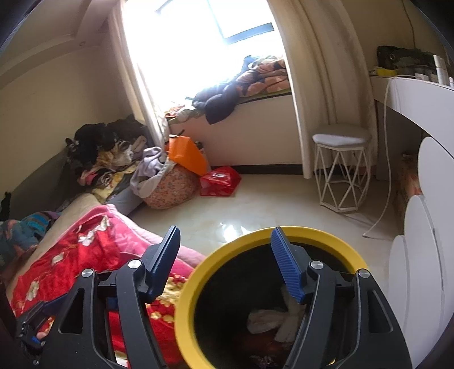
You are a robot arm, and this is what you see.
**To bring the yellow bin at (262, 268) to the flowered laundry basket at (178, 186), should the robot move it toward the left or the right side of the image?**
left

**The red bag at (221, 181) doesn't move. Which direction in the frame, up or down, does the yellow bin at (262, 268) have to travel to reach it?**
up

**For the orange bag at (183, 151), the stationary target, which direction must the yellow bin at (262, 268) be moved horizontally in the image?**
left

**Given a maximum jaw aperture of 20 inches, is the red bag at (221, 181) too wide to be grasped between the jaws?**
no

